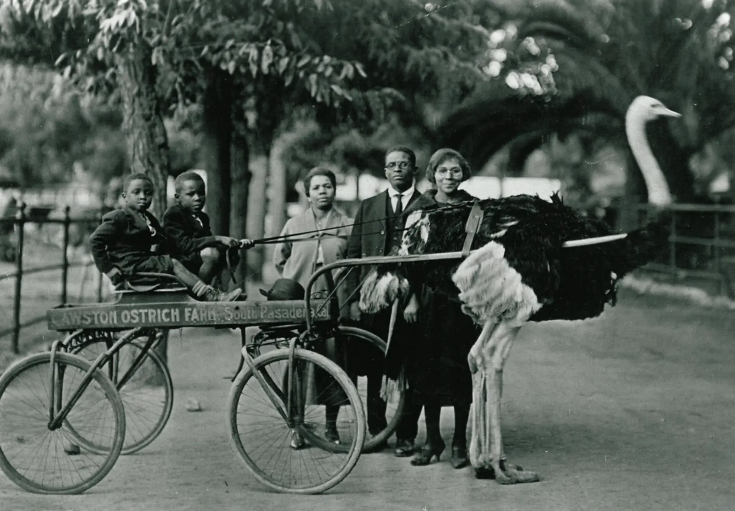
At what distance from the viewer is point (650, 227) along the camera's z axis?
529 centimetres

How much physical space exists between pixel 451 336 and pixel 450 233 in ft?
2.39

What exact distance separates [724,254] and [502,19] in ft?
16.5

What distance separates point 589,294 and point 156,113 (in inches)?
171

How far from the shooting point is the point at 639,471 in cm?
558

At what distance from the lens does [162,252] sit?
5785mm

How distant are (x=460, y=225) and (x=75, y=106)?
13.4 metres

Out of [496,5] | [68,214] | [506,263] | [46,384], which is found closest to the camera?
[506,263]

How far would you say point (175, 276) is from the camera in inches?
213

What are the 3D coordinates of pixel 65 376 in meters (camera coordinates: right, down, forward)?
(-2.57, 1.03, 8.06)

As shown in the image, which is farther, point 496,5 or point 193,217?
point 496,5

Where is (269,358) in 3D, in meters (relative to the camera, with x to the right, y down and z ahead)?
(-0.54, 0.57, 5.26)

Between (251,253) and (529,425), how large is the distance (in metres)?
11.5

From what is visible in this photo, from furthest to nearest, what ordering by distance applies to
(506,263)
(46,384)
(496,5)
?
(496,5), (46,384), (506,263)

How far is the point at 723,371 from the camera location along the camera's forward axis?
9.06m

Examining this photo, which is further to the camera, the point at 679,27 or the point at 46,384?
the point at 679,27

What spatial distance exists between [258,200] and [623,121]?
6974mm

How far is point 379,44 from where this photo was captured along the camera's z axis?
33.3 ft

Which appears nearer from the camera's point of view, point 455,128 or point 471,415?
point 471,415

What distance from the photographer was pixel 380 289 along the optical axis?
5.65m

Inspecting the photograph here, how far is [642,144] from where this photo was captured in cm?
564

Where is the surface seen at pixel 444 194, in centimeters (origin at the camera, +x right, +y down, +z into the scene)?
(48, -37, 586)

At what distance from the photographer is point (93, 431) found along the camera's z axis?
6.30 m
